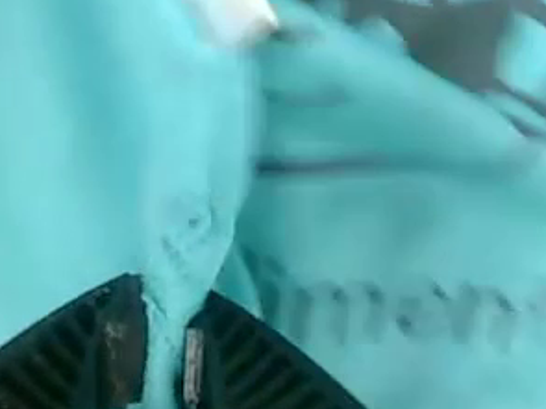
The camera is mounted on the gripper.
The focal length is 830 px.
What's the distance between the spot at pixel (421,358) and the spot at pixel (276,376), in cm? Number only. 7.4
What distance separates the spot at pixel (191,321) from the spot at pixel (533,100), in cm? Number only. 8.0
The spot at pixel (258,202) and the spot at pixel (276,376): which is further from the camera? spot at pixel (258,202)
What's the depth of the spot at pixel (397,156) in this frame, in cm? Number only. 15.8
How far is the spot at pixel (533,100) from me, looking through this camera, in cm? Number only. 16.2
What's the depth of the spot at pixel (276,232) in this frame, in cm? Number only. 16.0
